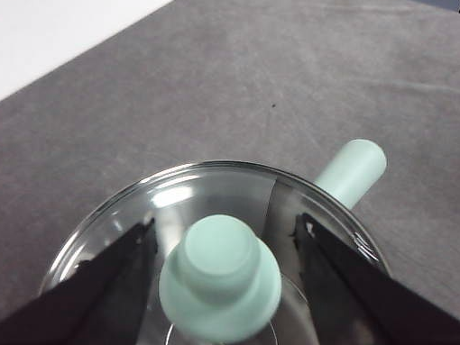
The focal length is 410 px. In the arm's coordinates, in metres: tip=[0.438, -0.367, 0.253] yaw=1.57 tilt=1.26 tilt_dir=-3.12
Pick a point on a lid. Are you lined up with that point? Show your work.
Lid: pixel (266, 196)
Going straight down, the gripper lands at: (237, 305)
Error right in the image ≈ 0.017 m
Error up in the image ≈ 0.083 m
Image right, in the arm's axes = (cos(yaw), sin(yaw)) = (cos(1.57), sin(1.57)) = (0.001, 1.000)
Image up, in the arm's axes = (-sin(yaw), cos(yaw)) = (-1.000, 0.001)
Move = error right * image right + error up * image up = 0.017 * (0.001, 1.000) + 0.083 * (-1.000, 0.001) = (-0.083, 0.017) m
Goal = tip + move = (0.438, -0.367) + (-0.083, 0.017) = (0.355, -0.350) m
Distance to move = sqrt((-0.083)^2 + 0.017^2) = 0.085 m
Lined up (within 0.02 m)? 0.085 >= 0.02, so no
